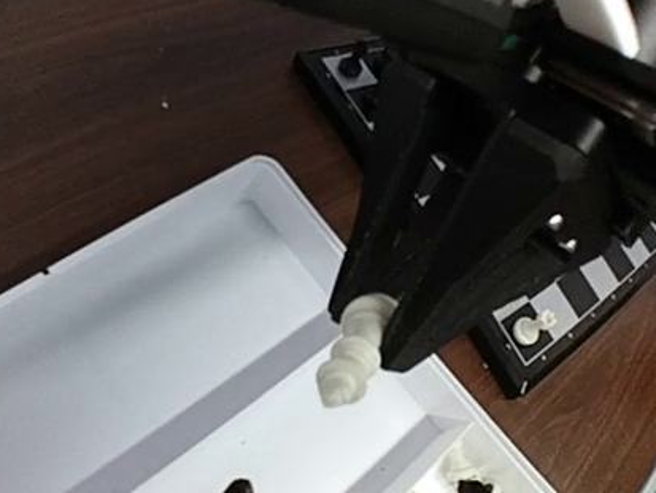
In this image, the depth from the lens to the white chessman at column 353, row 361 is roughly one hundred thirty millimetres.
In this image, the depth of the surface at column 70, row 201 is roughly two hundred eighty-five millimetres.
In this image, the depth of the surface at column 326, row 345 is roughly two hundred ninety-two millimetres.
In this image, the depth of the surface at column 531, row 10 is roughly one hundred eighteen millimetres.
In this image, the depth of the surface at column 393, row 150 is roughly one hundred forty-four millimetres.
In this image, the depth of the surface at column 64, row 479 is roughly two hundred seventeen millimetres.
